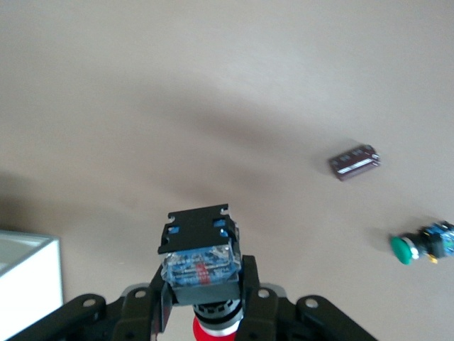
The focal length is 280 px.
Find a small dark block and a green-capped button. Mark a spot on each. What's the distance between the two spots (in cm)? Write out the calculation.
Small dark block: pixel (355, 161), depth: about 33.9 cm
Green-capped button: pixel (422, 242), depth: about 36.3 cm
Offset across the image: about 14.8 cm
Depth offset = 36.3 - 33.9 = 2.4 cm
Distance = sqrt(offset across the image^2 + depth offset^2) = sqrt(14.8^2 + 2.4^2) = 15.0 cm
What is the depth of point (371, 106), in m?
0.340
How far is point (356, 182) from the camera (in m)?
0.368
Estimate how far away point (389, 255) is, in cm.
39.3
